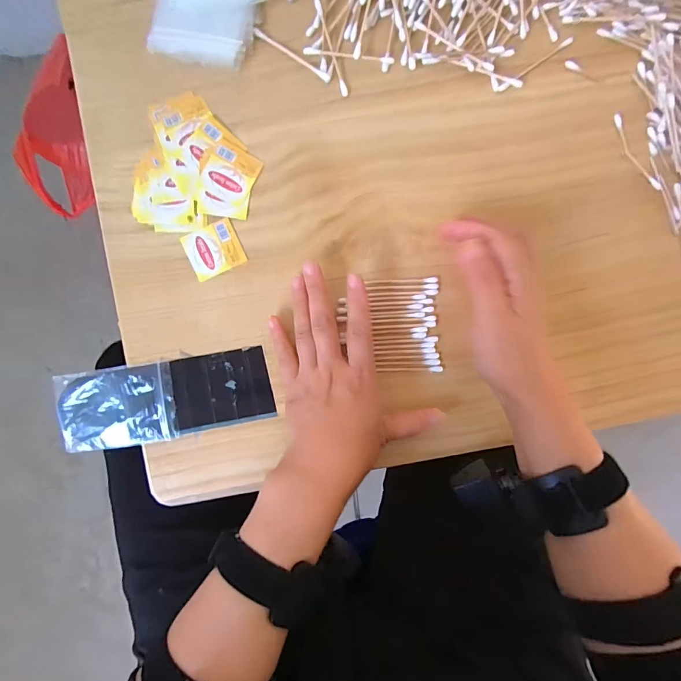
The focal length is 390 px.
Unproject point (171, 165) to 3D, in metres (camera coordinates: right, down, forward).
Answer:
(-0.136, -0.141, 0.309)

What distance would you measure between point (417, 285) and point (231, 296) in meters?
0.153

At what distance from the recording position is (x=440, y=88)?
1.031ft

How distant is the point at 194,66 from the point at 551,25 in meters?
0.290

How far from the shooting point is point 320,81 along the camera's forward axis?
1.015ft

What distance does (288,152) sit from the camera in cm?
31.3

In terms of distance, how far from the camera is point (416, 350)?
1.035 feet

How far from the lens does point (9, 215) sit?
0.949 m

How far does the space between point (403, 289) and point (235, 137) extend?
184 millimetres

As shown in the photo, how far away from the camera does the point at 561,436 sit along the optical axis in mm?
231

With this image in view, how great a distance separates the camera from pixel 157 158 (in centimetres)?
31.0

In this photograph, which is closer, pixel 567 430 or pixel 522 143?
pixel 567 430

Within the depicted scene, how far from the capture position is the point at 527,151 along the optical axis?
1.030 feet

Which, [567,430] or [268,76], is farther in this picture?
[268,76]

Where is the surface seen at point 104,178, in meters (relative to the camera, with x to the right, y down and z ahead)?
(-0.191, -0.131, 0.311)

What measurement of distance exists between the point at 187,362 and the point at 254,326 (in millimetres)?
62

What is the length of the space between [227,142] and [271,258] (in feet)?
0.327

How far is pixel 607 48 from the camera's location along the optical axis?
12.38 inches

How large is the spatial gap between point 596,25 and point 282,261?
320mm

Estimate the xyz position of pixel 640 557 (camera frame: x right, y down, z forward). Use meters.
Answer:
(0.165, 0.119, 0.212)
